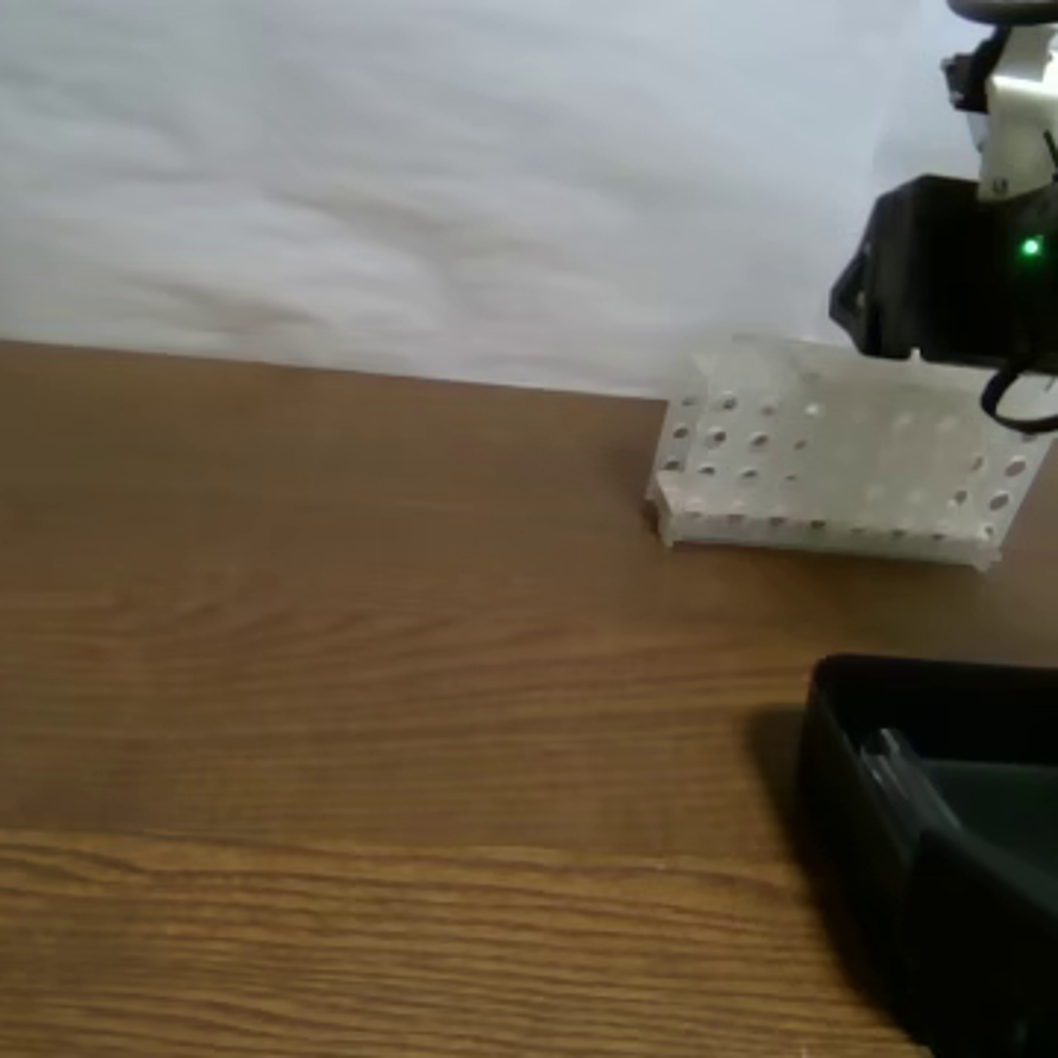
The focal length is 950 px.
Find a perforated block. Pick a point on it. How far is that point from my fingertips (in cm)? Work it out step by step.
Where the fingertips would meet: pixel (433, 882), depth ~ 9.7 cm
Perforated block: pixel (833, 462), depth ~ 46.4 cm
Ahead = object depth - fingertip depth = 46.4 - 9.7 = 36.7 cm
Right of the fingertips ~ 19.6 cm
Down from the fingertips ~ -6.9 cm
Straight-line distance = sqrt(ahead**2 + right**2 + down**2) = sqrt(36.7**2 + 19.6**2 + (-6.9)**2) = 42.2 cm
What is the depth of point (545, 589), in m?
0.439
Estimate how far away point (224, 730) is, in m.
0.340
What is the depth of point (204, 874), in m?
0.287
